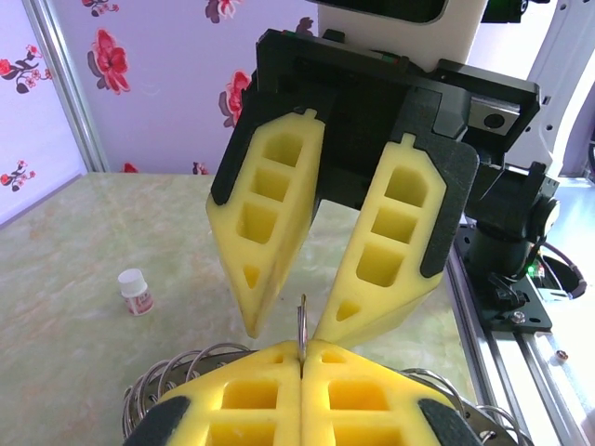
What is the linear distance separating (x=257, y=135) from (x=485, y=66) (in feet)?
2.069

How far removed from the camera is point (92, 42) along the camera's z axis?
0.712 metres

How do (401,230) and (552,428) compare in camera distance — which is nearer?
(401,230)

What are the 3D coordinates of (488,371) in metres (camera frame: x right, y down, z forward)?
(0.184, 0.143, 0.348)

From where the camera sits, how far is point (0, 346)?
0.398 meters

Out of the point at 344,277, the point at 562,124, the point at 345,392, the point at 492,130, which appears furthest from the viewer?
the point at 562,124

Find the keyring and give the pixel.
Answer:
(302,321)

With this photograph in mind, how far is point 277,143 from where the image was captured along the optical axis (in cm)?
11.1

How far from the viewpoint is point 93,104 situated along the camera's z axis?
0.782 metres

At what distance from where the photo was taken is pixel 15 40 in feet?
2.130

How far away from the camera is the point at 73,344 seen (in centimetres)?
39.7

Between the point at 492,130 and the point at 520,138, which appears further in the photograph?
the point at 520,138

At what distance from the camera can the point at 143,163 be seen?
2.762ft

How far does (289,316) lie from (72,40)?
70.5cm

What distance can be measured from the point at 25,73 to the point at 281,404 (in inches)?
33.27

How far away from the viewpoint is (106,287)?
475 millimetres

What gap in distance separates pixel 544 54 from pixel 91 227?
0.661m

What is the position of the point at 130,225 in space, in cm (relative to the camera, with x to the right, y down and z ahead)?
(-27.8, 0.4, 60.5)
